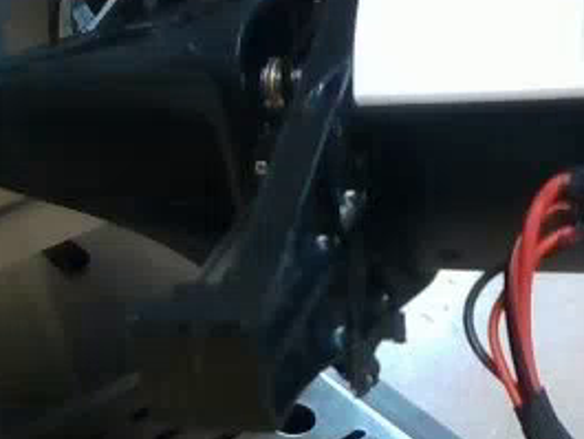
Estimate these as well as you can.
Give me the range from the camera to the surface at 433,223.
8.9 inches
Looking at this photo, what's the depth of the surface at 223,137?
9.2 inches
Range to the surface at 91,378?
20.0 inches
